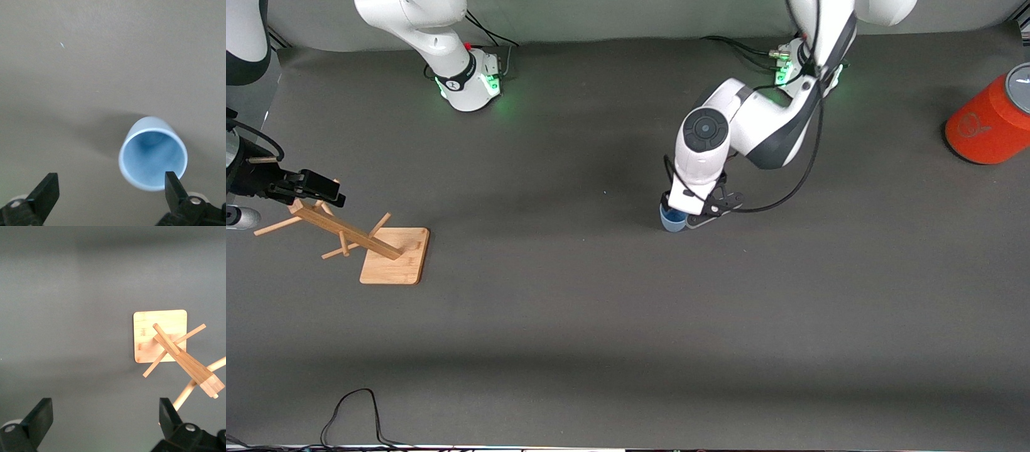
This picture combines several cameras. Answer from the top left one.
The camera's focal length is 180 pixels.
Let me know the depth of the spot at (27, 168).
I'd say 37.0 centimetres.
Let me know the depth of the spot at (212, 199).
I'd say 32.6 centimetres.
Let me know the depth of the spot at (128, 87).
I'd say 30.3 centimetres.
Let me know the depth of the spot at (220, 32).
I'd say 26.4 centimetres.
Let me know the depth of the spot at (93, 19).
I'd say 28.8 centimetres.
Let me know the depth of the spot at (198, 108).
I'd say 29.4 centimetres.
